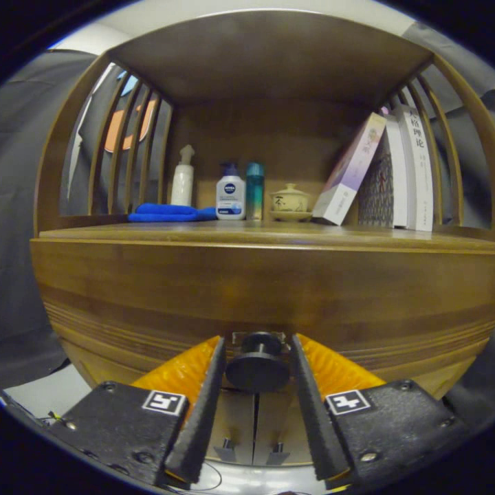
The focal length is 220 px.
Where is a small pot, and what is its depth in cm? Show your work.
Location: (290, 200)
Edge pixels: (271, 196), (309, 198)
Apparent size = √((309 − 271)² + (198 − 196)²) = 38 px
Physical size ≈ 7.1 cm
Depth = focal length × physical size / apparent size = 220 × 7.1 / 38 = 41.1 cm
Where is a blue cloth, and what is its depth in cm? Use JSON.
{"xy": [152, 212], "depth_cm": 33.3}
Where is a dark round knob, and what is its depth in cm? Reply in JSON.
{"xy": [256, 372], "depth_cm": 11.0}
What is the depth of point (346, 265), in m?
0.13
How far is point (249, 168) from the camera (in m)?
0.43
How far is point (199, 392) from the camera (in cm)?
7.5
